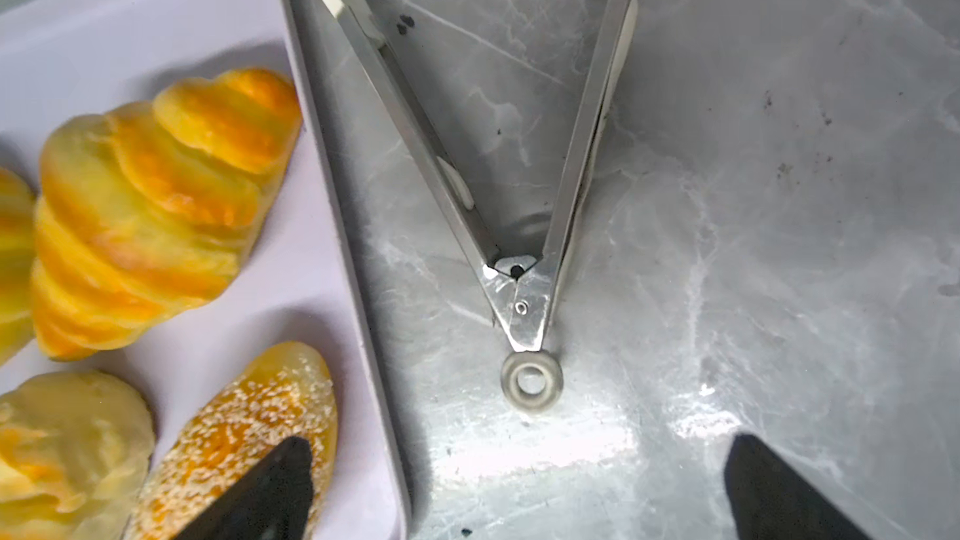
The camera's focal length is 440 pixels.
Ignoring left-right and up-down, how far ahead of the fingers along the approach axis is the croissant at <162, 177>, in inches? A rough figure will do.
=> 3 inches more.
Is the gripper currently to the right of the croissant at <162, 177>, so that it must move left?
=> yes
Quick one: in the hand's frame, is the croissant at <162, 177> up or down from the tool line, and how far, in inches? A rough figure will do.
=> Shift 1 inch up.
